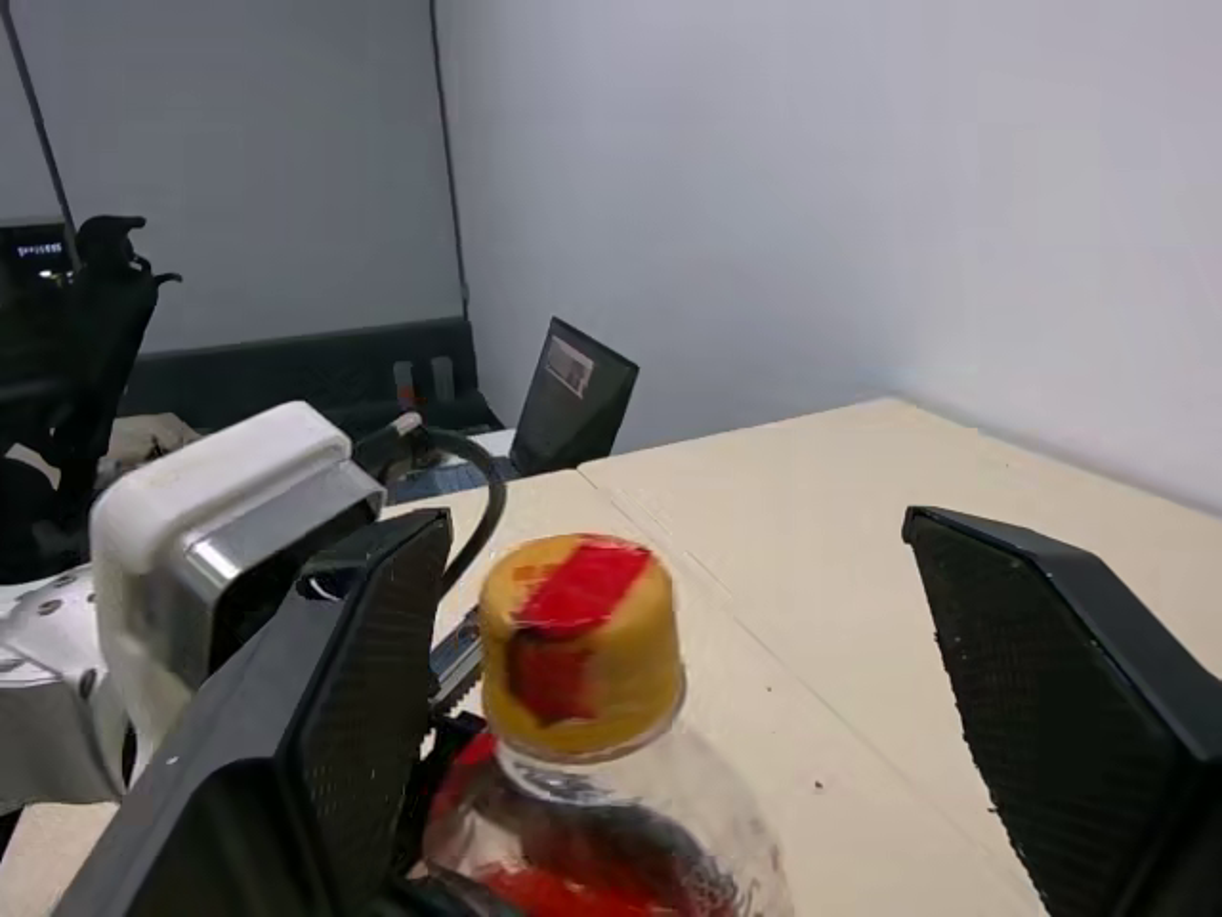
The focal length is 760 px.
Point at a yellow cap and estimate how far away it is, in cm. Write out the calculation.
Location: (583, 669)
Edges: (575, 535), (586, 752)
Size in pixels = √((586 - 575)² + (752 - 535)²) = 217 px
Real size ≈ 2.9 cm
Distance from the camera = focal length · real size / size in pixels = 760 · 2.9 / 217 = 10.2 cm
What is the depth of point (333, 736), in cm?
6.4
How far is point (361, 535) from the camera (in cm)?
8.8
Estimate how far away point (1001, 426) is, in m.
0.73
